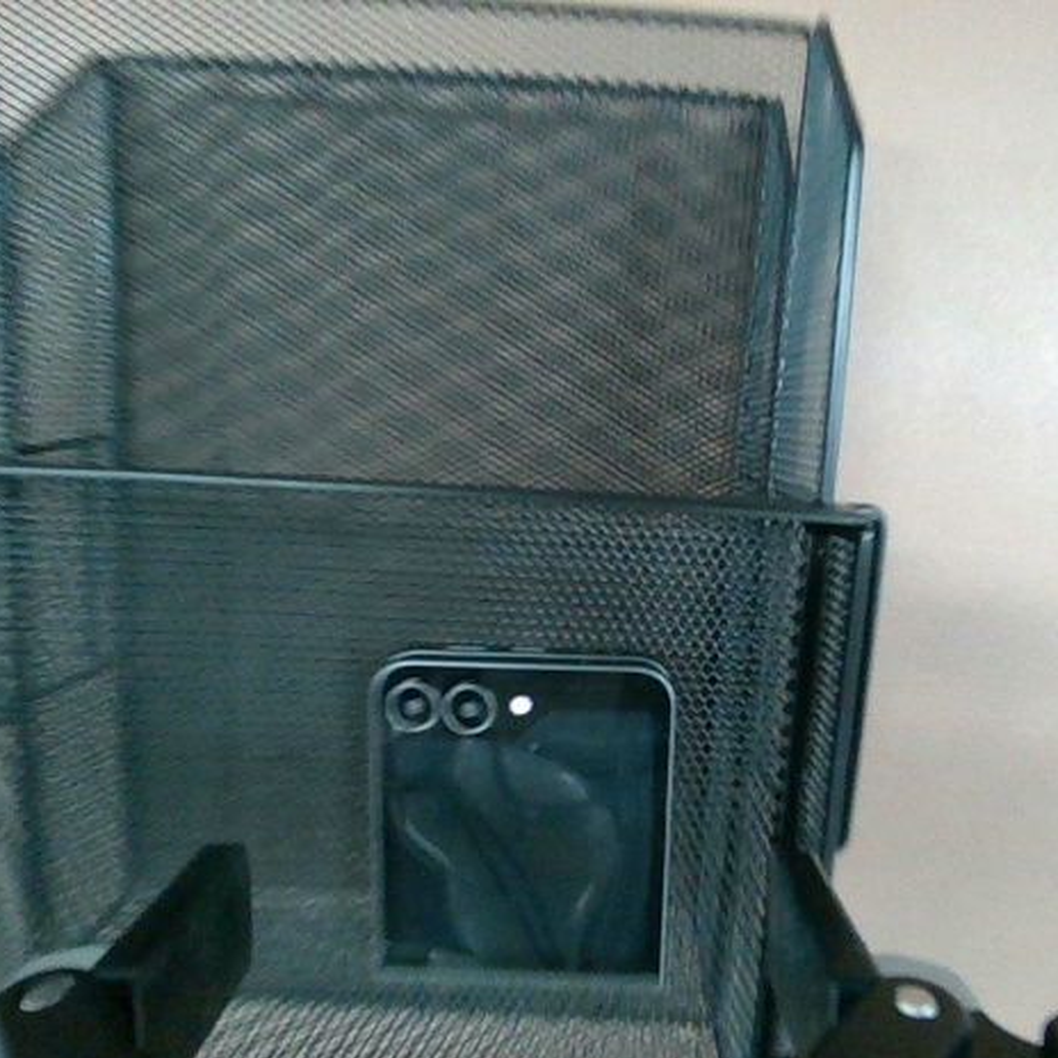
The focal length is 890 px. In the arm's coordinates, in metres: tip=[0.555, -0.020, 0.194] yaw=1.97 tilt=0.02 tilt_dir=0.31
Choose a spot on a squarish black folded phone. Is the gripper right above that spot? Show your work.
Squarish black folded phone: at (521, 815)
Spot straight below the gripper: (528, 773)
Error right in the image ≈ -0.002 m
Error up in the image ≈ -0.010 m
Image right, in the arm's axes = (cos(yaw), sin(yaw)) = (cos(1.97), sin(1.97)) = (-0.389, 0.921)
Image up, in the arm's axes = (-sin(yaw), cos(yaw)) = (-0.921, -0.389)
Move = error right · image right + error up · image up = -0.002 · (-0.389, 0.921) + (-0.010) · (-0.921, -0.389) = (0.010, 0.002) m
New position = tip + move = (0.555, -0.020) + (0.010, 0.002) = (0.565, -0.018) m
Length of the move = √(0.010² + 0.002²) = 0.010 m
Lined up (within 0.02 m)? 0.010 < 0.02, so yes
